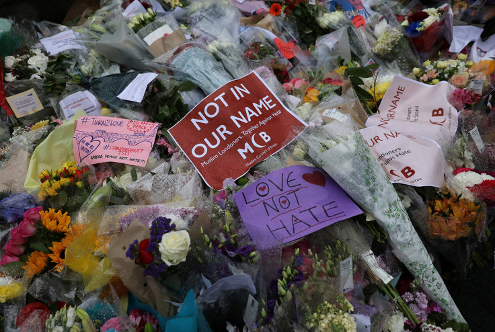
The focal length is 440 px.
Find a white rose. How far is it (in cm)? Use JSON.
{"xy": [174, 247], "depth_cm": 87.5}
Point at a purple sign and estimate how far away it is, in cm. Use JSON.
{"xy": [292, 205], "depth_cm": 109.0}
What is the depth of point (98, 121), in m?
1.401
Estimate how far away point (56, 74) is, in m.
1.671
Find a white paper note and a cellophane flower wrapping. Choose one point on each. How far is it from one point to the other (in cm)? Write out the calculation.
White paper note: pixel (62, 42), depth ≈ 175.1 cm
Cellophane flower wrapping: pixel (376, 201), depth ≈ 105.6 cm
Offset across the image ≈ 118.8 cm
Depth offset = 175.1 − 105.6 = 69.5 cm
Distance = √(offset across the image² + depth offset²) = √(118.8² + 69.5²) = 137.6 cm
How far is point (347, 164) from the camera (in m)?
1.042
